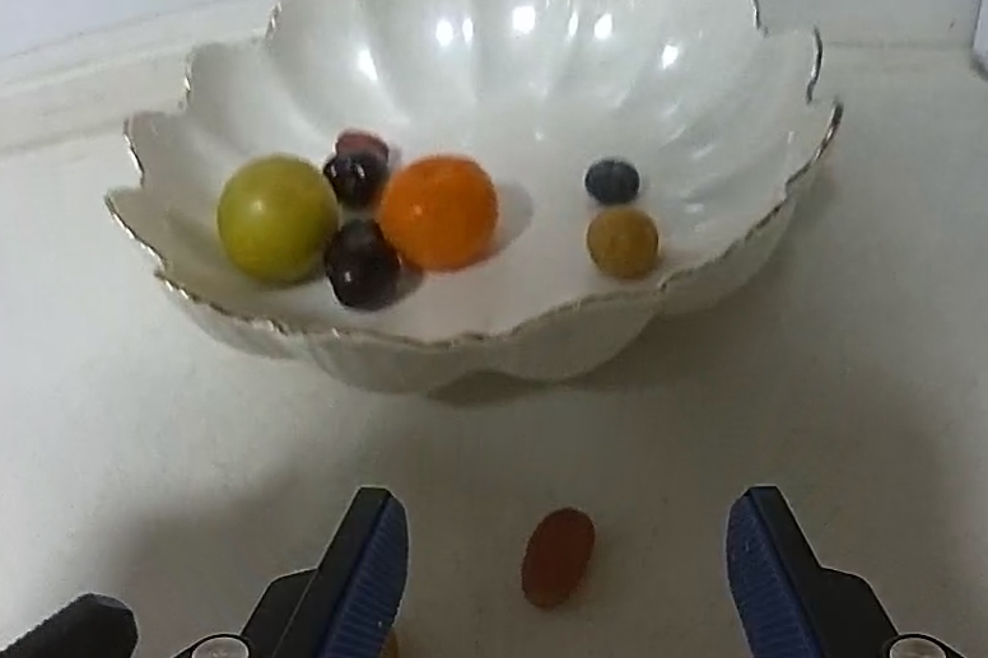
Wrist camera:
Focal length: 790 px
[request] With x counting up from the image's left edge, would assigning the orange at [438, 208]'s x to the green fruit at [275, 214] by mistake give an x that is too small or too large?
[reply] Too large.
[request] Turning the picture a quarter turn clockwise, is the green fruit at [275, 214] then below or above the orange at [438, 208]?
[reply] Above.
